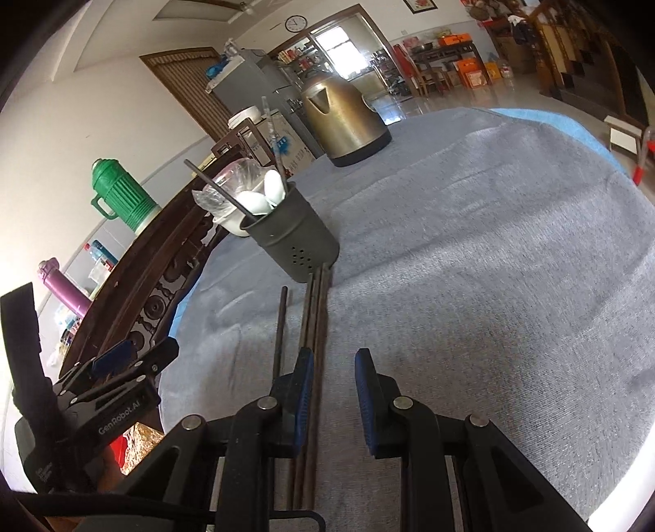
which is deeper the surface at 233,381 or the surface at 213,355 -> surface at 213,355
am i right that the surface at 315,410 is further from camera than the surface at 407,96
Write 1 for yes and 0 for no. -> 0
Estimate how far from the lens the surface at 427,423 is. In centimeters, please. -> 6.5
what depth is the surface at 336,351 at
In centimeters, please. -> 21.8
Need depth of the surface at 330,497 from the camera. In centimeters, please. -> 13.4
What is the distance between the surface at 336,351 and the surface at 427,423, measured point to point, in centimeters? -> 15.6
